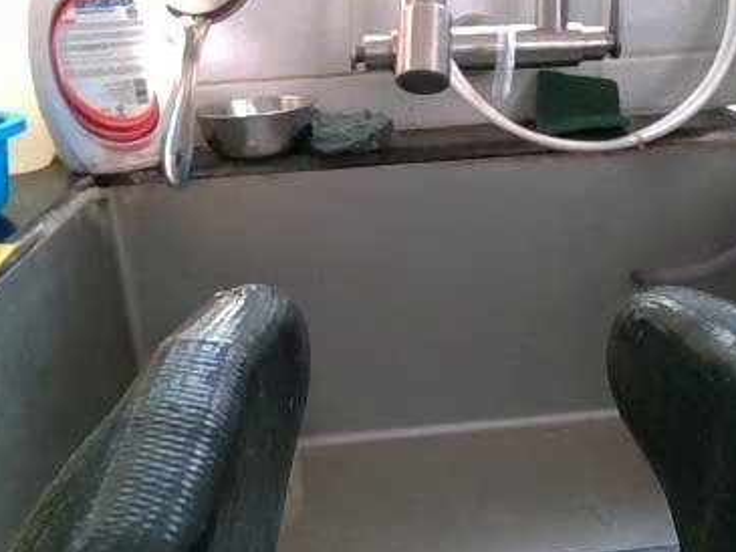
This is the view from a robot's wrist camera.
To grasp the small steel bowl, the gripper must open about seven centimetres.
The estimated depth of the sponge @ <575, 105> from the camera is fifty-nine centimetres.
